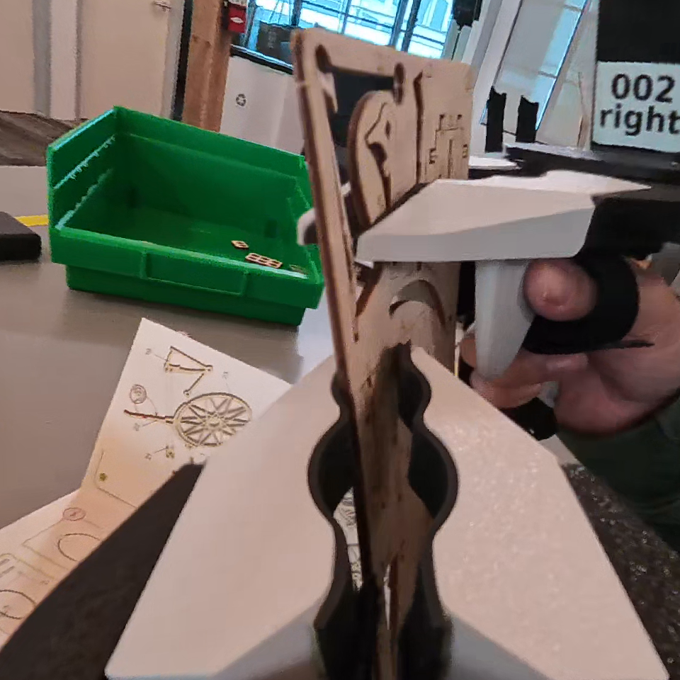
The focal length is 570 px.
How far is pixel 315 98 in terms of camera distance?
0.10 meters

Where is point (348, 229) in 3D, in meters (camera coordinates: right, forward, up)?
(0.002, 0.114, 0.020)

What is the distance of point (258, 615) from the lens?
6.7cm

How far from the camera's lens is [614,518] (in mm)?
79

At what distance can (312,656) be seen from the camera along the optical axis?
66mm

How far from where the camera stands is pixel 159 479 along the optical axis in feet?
0.87

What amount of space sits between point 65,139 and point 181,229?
217mm

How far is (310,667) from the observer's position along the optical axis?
0.217ft

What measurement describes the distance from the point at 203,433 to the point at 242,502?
0.18 meters

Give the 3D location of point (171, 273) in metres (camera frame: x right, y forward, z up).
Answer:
(-0.128, 0.463, 0.048)

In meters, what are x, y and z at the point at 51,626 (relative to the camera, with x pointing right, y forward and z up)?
(-0.035, 0.068, -0.035)

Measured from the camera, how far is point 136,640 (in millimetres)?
65

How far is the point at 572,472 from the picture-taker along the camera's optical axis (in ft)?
0.29

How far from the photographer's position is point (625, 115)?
8.90 inches
